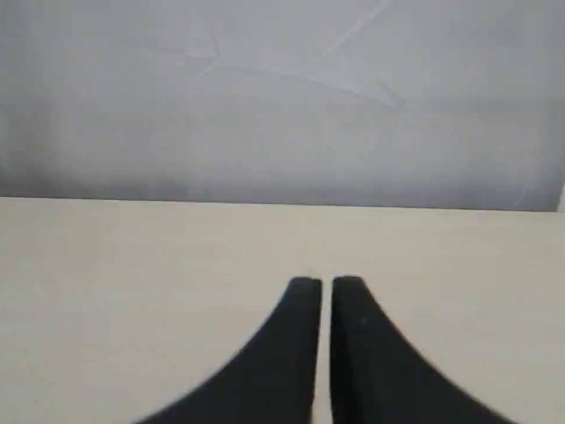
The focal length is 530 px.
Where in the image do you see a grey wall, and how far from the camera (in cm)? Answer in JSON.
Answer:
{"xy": [293, 100], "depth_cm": 69.0}

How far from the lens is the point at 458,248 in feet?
1.930

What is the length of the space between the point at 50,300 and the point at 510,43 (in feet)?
1.920

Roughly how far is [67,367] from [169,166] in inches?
14.61

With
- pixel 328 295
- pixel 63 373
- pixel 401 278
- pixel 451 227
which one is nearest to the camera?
pixel 328 295

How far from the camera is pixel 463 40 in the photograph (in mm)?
634

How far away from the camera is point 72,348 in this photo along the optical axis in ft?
1.459

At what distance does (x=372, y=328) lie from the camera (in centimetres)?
9.0

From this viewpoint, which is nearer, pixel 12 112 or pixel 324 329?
pixel 324 329

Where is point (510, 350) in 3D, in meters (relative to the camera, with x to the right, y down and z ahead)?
(0.187, 0.114, 0.425)

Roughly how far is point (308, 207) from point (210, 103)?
188 millimetres

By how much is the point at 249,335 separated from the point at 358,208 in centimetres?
29.7

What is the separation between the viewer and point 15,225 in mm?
661

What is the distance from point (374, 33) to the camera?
0.643m

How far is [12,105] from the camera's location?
0.732m

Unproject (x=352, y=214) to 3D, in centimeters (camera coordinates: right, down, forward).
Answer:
(9.0, 0.3, 67.7)

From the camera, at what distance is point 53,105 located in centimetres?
72.6

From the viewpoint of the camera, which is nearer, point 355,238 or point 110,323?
point 110,323
